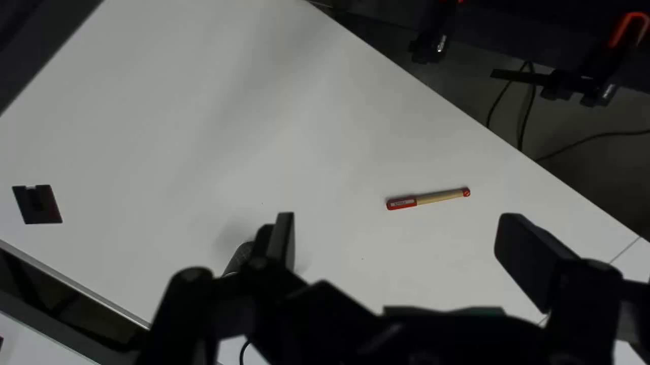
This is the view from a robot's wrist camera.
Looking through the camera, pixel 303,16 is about 0.548 meters away.
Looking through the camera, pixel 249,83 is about 0.585 meters away.
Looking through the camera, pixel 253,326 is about 0.116 meters away.
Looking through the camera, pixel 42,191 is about 0.689 meters away.
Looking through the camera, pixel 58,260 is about 0.737 meters away.
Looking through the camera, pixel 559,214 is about 0.609 meters away.
